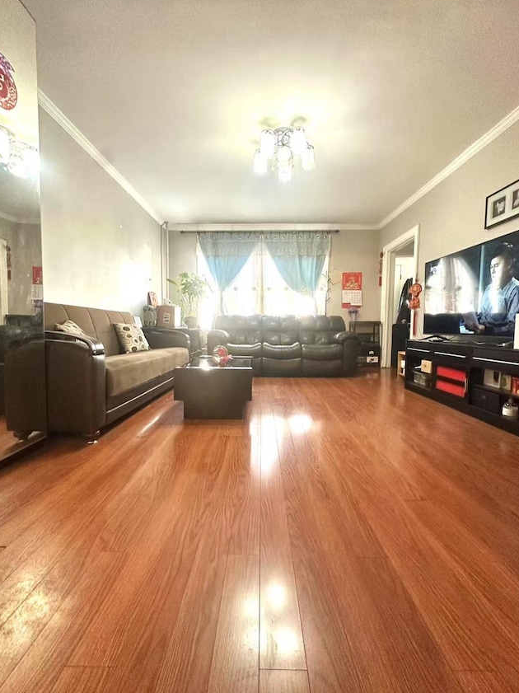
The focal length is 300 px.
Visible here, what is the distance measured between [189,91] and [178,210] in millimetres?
2830

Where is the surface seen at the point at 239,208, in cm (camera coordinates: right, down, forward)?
(-33, -225, 496)

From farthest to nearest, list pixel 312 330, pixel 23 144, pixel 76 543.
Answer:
pixel 312 330 → pixel 23 144 → pixel 76 543

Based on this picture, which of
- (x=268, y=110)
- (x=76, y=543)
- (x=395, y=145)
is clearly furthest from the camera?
(x=395, y=145)

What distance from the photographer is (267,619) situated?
0.74 meters

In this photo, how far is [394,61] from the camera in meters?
2.05

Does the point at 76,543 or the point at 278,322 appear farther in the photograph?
the point at 278,322

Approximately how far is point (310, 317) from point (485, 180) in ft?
9.15

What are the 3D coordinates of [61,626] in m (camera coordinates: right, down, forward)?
(-0.47, 0.66, 0.72)

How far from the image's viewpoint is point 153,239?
521 cm

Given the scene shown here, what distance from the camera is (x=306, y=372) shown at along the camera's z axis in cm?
444

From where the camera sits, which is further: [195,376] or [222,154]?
[222,154]

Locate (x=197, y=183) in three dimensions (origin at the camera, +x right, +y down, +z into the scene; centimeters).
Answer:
(-83, -218, 406)

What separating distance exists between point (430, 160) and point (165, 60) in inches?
111

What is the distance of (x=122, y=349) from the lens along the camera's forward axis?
3.43 m

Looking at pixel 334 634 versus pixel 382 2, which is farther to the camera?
pixel 382 2

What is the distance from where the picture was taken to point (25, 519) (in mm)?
1129

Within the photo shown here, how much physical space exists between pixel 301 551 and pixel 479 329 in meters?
2.76

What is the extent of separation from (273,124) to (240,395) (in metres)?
2.47

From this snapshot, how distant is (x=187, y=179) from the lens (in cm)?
395

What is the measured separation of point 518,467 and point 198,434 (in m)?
1.82

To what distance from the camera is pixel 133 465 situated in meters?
1.57

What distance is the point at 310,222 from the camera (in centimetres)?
558
